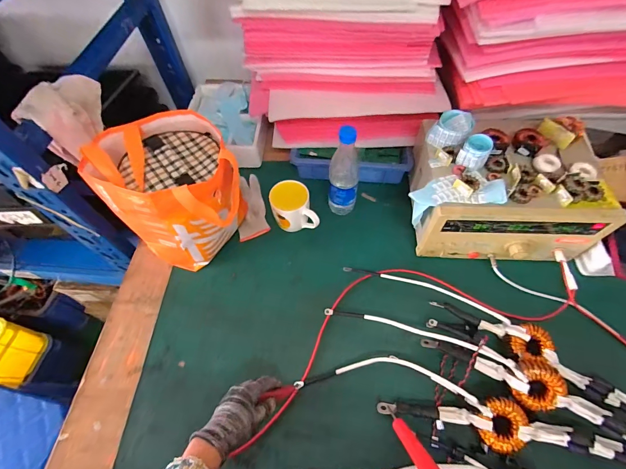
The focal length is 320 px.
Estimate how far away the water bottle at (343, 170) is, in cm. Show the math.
Edge pixels: (345, 125), (342, 215)
Physical size: about 19.2 cm
Size in the image = sqrt((345 - 342)^2 + (215 - 125)^2) = 90 px
Depth = focal length * physical size / size in the image = 320 * 19.2 / 90 = 68.3 cm
